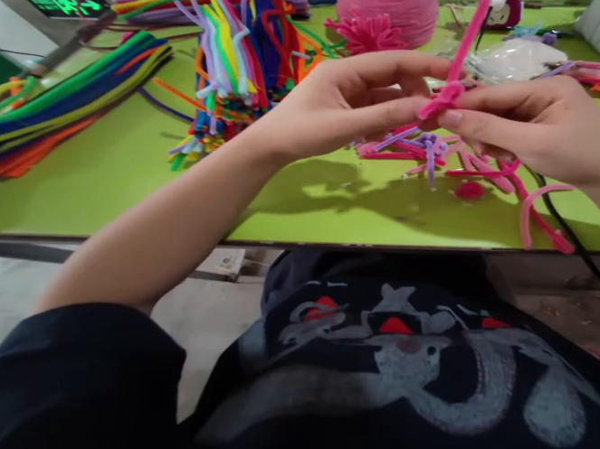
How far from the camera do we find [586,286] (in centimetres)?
85.6

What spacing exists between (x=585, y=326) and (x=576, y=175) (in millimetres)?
1166

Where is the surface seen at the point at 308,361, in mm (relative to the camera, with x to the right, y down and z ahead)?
(9, 114, 208)

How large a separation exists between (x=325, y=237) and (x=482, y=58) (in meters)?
0.388

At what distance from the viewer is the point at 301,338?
0.801ft

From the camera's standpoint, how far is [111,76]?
0.403 metres

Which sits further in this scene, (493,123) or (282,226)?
(282,226)

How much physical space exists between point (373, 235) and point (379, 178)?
7.9cm

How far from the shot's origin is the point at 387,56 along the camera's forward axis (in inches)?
5.55

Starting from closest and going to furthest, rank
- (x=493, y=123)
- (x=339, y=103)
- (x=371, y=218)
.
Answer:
(x=493, y=123) → (x=339, y=103) → (x=371, y=218)

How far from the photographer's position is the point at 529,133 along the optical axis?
0.394 feet

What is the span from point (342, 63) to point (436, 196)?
171mm

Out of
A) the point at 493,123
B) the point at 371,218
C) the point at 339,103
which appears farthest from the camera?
the point at 371,218

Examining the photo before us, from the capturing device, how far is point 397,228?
0.811 feet

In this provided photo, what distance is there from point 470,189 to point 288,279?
305 millimetres

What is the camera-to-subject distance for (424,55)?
0.135 metres

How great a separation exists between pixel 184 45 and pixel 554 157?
0.582 metres

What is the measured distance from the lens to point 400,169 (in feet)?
0.897

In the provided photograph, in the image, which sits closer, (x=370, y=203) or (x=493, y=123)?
(x=493, y=123)

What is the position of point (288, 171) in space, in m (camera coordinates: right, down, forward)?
(-0.012, -0.075, 0.309)

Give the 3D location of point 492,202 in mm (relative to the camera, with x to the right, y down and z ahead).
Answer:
(179, -24, 232)

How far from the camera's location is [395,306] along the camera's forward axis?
294mm
